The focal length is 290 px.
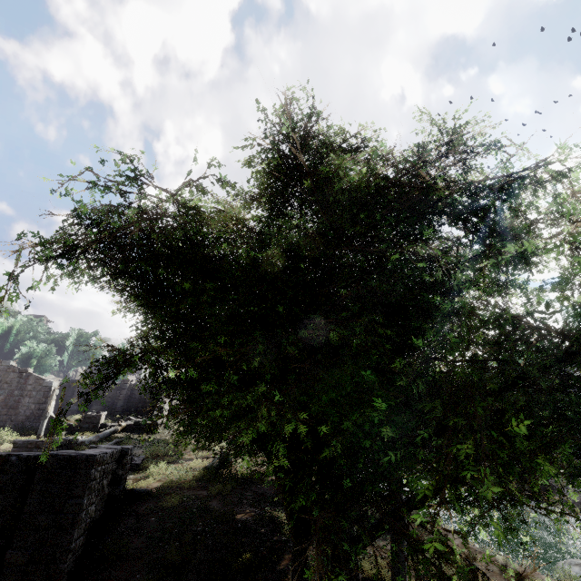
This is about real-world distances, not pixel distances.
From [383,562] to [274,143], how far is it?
11.9 meters

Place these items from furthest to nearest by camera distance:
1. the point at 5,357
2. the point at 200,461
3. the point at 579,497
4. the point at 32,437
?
the point at 5,357 → the point at 579,497 → the point at 32,437 → the point at 200,461

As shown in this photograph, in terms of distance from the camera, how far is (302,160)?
2.44m

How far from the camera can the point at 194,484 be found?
1418 cm

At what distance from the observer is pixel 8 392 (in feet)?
78.8

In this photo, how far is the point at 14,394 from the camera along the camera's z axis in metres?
24.1

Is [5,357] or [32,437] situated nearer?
[32,437]

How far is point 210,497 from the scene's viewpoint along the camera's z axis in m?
12.6

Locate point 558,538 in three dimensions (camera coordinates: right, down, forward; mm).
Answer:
(24529, 22703, 26562)

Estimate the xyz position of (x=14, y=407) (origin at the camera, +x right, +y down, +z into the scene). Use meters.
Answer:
(-22.60, 9.54, 23.75)

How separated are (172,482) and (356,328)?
16.1 m

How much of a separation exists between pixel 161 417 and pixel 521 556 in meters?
34.4

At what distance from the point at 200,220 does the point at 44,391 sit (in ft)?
101

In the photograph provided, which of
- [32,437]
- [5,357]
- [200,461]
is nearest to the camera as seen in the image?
[200,461]

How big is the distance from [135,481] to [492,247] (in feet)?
60.2

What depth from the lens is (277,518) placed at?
10.8 meters

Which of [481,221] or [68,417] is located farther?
[68,417]

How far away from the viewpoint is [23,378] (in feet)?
81.0

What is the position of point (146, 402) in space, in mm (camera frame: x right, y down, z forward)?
(-17166, 13375, 34656)

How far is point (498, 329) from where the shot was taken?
254cm

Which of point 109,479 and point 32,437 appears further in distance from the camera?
point 32,437

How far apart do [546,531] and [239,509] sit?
34304mm

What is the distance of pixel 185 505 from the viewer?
1185cm
